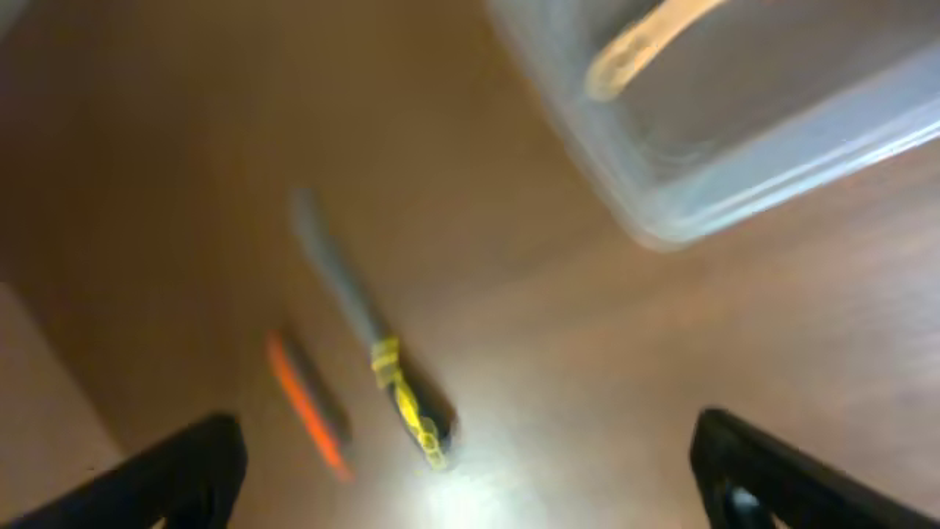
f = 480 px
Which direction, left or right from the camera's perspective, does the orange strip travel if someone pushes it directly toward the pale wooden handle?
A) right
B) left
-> A
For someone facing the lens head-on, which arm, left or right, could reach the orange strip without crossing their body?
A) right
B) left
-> A
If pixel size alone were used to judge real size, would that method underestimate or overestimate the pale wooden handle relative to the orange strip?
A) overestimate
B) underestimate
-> A
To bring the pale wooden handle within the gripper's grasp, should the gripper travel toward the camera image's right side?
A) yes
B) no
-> A
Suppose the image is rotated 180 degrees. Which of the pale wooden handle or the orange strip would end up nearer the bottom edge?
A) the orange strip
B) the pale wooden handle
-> B
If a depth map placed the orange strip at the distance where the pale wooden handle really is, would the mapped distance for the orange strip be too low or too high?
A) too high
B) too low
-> B
